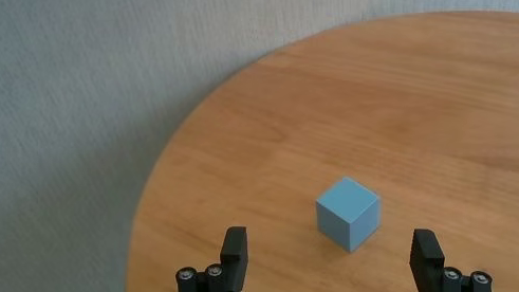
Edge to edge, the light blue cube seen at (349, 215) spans 4.1 centimetres.
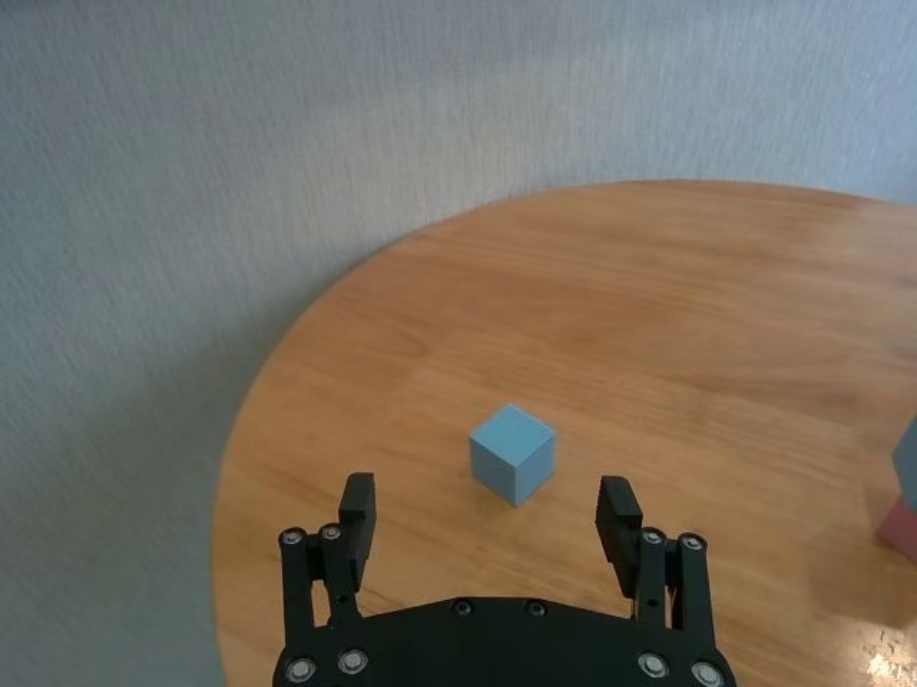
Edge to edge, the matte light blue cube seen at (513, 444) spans 4.4 centimetres.
